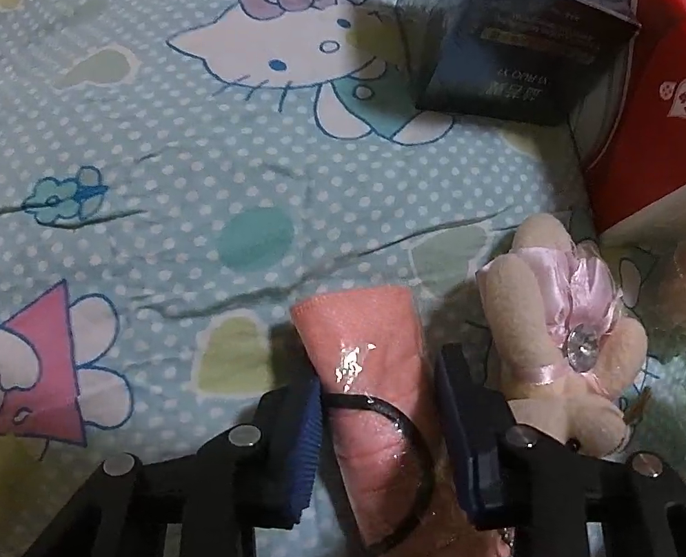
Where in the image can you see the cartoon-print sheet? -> (114, 110)
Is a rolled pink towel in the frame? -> yes
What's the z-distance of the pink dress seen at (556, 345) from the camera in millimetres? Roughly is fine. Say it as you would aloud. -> one hundred ten millimetres
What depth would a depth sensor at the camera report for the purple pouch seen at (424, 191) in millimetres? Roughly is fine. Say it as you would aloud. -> not in this picture
